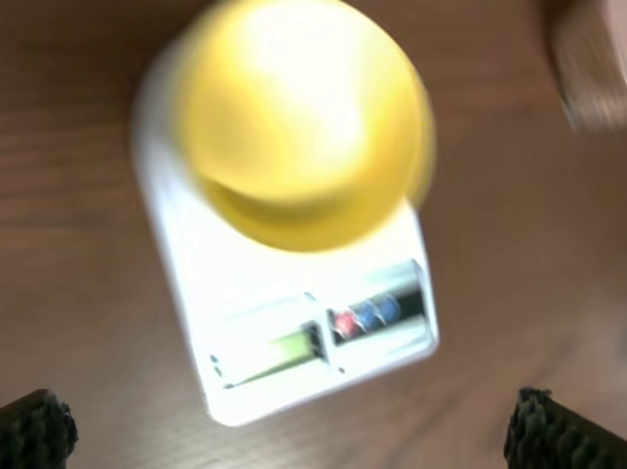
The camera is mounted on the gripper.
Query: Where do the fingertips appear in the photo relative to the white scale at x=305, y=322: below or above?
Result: below
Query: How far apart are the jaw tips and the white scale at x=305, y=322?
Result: roughly 17.8 centimeters
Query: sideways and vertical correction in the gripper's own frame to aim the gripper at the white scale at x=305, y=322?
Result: right: 0.7 centimeters / down: 8.2 centimeters
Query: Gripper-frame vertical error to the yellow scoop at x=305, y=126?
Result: up: 2.6 centimeters
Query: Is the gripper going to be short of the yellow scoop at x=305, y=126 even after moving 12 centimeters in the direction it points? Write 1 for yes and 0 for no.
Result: 1
